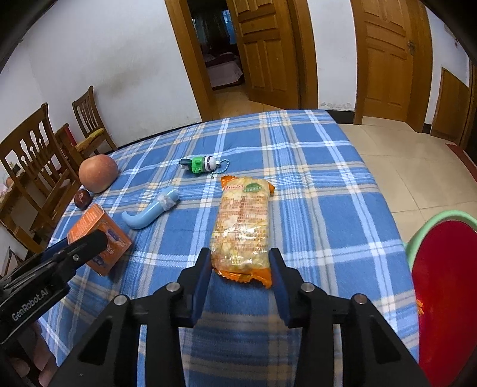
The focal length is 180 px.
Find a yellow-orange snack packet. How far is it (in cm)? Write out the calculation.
Pixel: (239, 242)
Opposite edges: (213, 230), (268, 232)
Span in pixels = √((268 − 213)² + (232 − 230)²) = 55 px
Real span ≈ 4.0 cm
Distance = focal length × real span ÷ span in pixels = 180 × 4.0 ÷ 55 = 13.1 cm
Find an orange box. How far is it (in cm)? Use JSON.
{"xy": [95, 218], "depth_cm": 12.3}
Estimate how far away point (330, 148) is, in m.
0.205
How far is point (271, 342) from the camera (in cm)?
9.6
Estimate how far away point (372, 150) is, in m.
1.024
